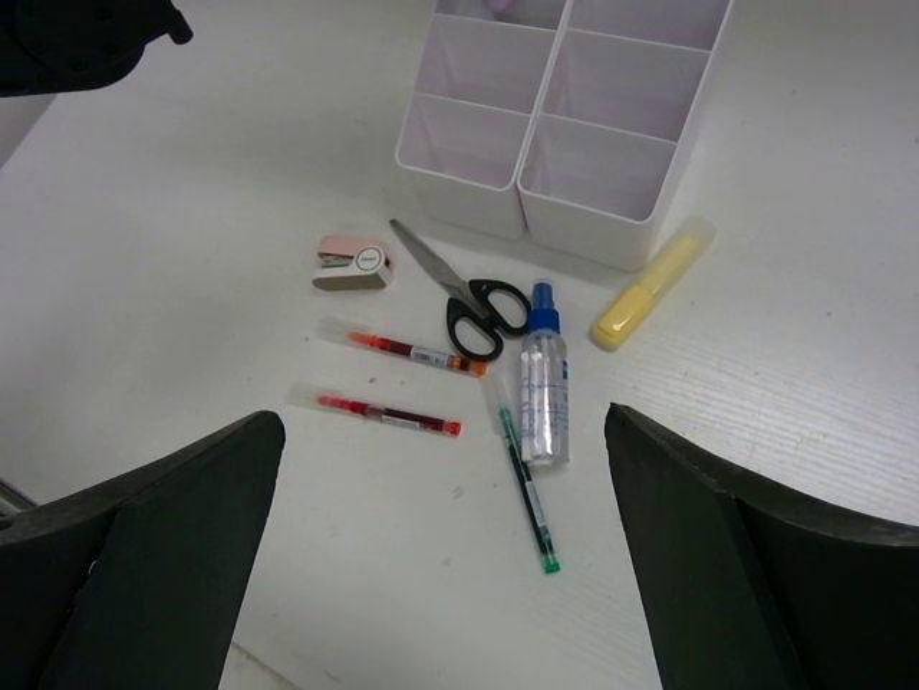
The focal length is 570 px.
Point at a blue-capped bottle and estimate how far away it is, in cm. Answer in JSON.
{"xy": [543, 367], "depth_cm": 38.4}
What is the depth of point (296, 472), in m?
0.42
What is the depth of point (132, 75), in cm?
62.7
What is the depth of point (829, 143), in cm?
42.1
